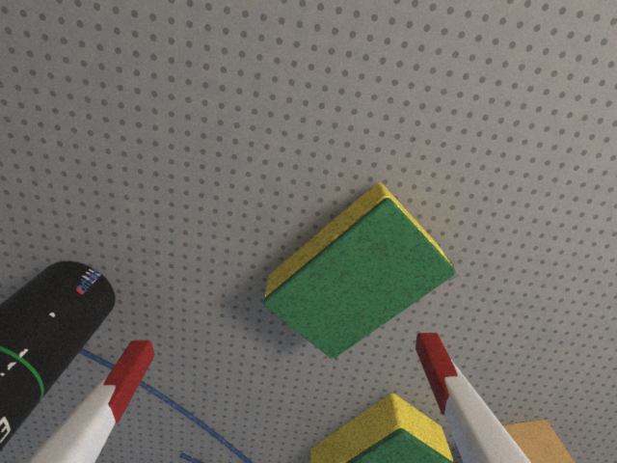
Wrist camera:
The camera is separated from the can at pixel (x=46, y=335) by 7.8 inches.
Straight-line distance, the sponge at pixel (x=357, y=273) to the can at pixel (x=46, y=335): 7.1 inches.
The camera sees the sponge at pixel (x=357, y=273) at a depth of 8.5 inches.
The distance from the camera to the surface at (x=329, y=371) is 11.8 inches.
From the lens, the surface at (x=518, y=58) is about 7.7 inches away.
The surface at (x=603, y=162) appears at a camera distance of 8.7 inches.
